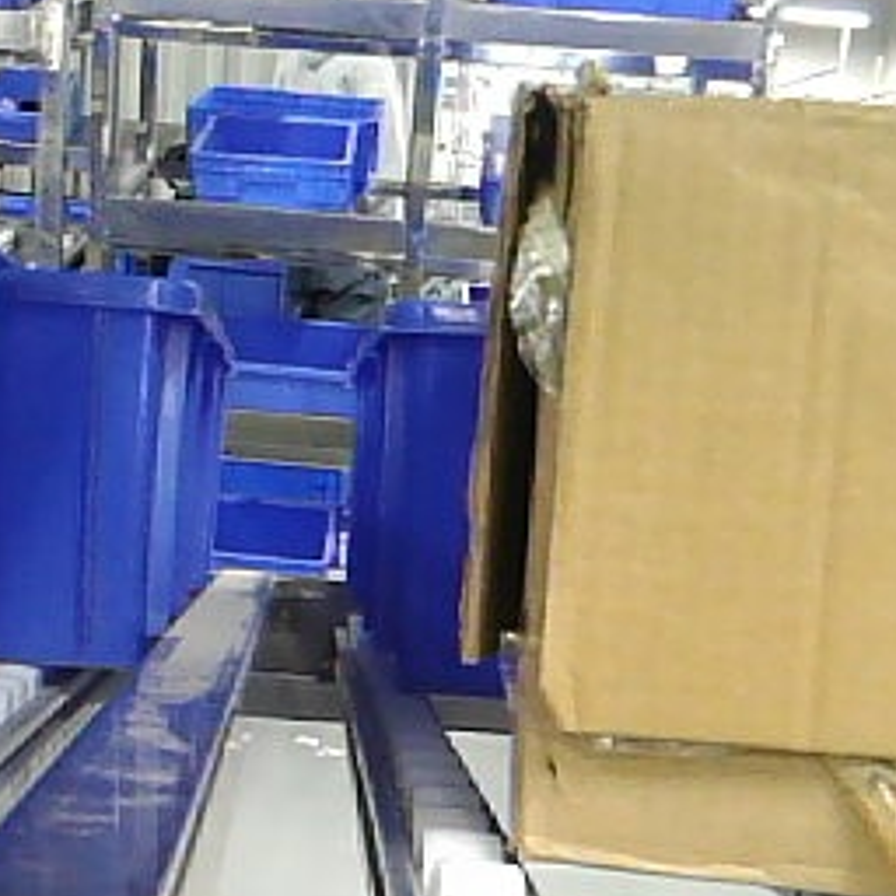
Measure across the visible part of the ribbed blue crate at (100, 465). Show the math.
True span: about 17.1 cm
Edges: (86, 663), (115, 279)
Apparent span = sqrt((115 - 86)^2 + (663 - 279)^2) = 385 px
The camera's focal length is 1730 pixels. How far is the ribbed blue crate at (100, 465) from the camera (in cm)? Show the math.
Distance = focal length * true span / apparent span = 1730 * 17.1 / 385 = 76.8 cm
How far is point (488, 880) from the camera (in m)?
0.42
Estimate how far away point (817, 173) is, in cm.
42.0
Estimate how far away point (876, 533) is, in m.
0.42
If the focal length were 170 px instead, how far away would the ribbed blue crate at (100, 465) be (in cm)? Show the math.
Distance = focal length * true span / apparent span = 170 * 17.1 / 385 = 7.6 cm
